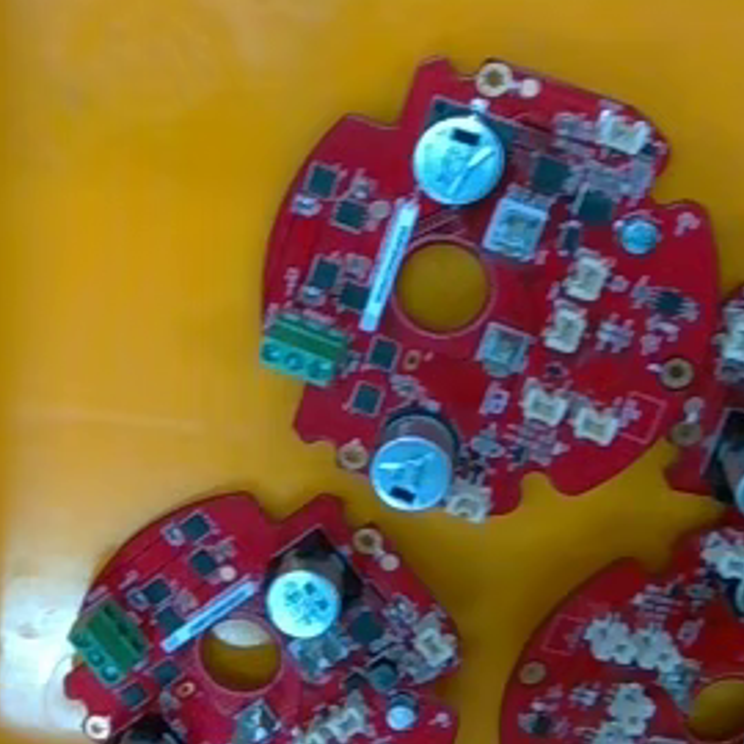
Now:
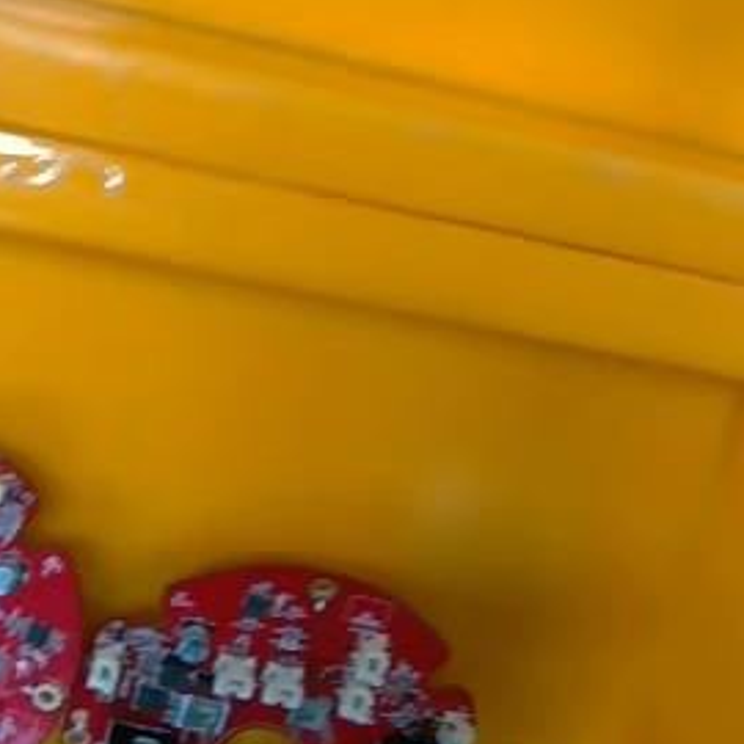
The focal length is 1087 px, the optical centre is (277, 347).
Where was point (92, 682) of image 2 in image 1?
[729, 352]
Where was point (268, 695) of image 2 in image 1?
out of view
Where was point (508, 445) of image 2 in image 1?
out of view
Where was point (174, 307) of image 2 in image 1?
out of view
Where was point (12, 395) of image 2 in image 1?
[625, 43]
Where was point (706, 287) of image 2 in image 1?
out of view
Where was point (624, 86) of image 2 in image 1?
out of view
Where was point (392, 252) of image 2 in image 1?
out of view
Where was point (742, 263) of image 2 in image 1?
out of view
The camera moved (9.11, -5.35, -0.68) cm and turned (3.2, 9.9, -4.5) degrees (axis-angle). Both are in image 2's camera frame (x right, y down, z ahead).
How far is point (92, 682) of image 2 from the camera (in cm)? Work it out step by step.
Same point in image 1: (729, 352)
Lens distortion: small
Without the rotation = (729, 352) rotated by (-3.2, -9.9, 4.5) degrees = (519, 438)
Parallax in x = 519 - 92 = 427 px
Pixels from centre = 519 - 277 = 242 px
Depth = (focal length * move right - pixels from centre * move ahead) / parallax = (1087 * 9.11 - 242 * (-0.68)) / 427 = (9902.57 - (-164.56)) / 427 = 10067.13 / 427 = 23.6 cm
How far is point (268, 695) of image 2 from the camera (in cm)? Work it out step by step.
Same point in image 1: out of view, so can't triangulate
Estimated depth ≈ 24.0 cm
